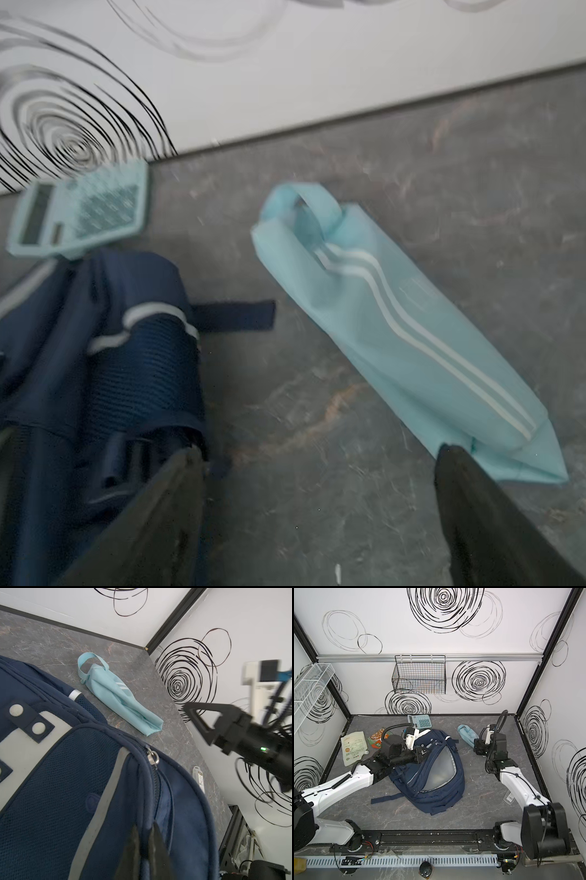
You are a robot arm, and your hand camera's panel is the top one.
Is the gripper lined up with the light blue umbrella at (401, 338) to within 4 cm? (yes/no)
No
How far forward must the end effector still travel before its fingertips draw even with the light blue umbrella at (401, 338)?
About 11.6 cm
